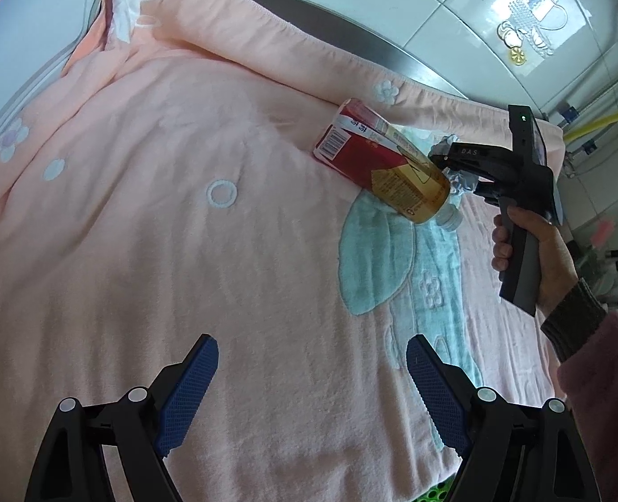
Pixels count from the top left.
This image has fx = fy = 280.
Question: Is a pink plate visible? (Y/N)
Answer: N

Question: From this vantage point, how far off is the pink towel near x=141, y=253? Measure in inches. Round it.
Answer: about 6 in

Question: Is the surface at x=270, y=486 farther from the camera than the red carton, or is it the other way around?
Answer: the red carton

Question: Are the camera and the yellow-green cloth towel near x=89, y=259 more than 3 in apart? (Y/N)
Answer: yellow-green cloth towel not visible

Question: Is the surface at x=164, y=388 farther from the camera than the surface at x=300, y=490? (Y/N)
Answer: N

Question: Tell me how far into the scene the surface at x=238, y=189 sits, measured from the camera. Measure in inches. Round it.
Answer: about 8 in

